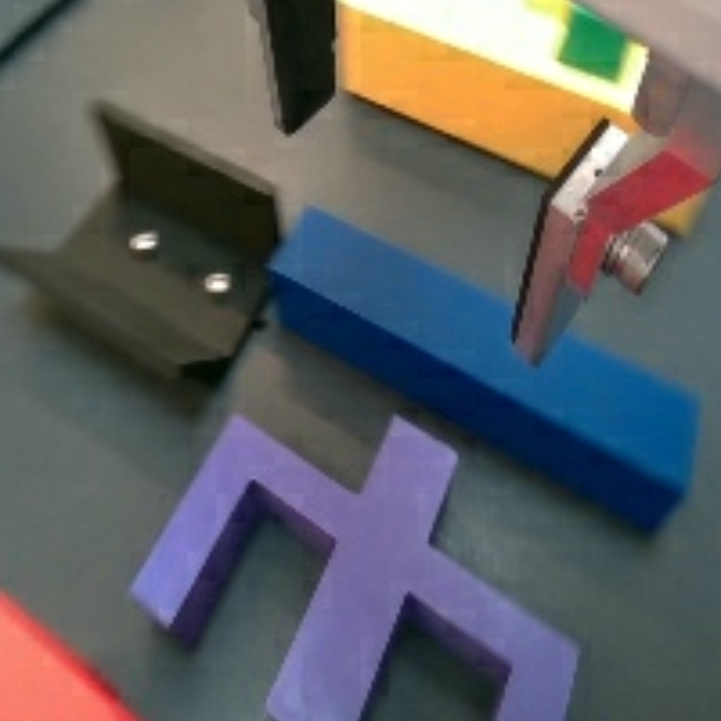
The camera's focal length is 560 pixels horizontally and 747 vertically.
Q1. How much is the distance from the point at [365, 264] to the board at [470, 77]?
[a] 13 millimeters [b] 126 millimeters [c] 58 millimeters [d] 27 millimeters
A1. b

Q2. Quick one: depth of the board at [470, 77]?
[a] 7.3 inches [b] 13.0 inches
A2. b

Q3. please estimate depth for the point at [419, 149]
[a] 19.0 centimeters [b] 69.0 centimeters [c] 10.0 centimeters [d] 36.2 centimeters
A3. d

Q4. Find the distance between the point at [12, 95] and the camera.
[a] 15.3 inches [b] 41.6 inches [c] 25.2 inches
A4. a

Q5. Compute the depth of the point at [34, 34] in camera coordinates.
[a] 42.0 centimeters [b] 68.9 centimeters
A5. a

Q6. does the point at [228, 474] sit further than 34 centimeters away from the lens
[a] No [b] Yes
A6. a

